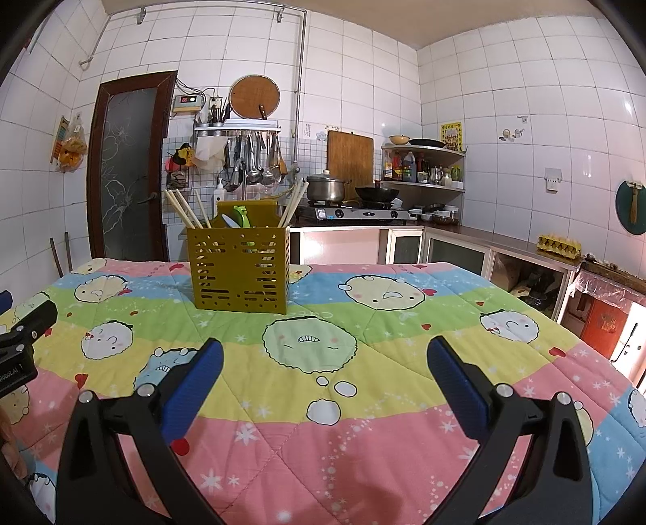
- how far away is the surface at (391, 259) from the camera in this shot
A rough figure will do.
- 1.6 meters
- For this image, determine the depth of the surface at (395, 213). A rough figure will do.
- 1.6 meters
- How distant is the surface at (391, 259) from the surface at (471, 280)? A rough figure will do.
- 1.1 meters
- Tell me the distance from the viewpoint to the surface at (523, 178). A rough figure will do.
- 1.3 meters
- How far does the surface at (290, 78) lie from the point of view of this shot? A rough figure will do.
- 1.5 meters
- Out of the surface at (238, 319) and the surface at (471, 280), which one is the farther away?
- the surface at (471, 280)
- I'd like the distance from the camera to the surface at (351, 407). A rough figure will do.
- 0.2 meters
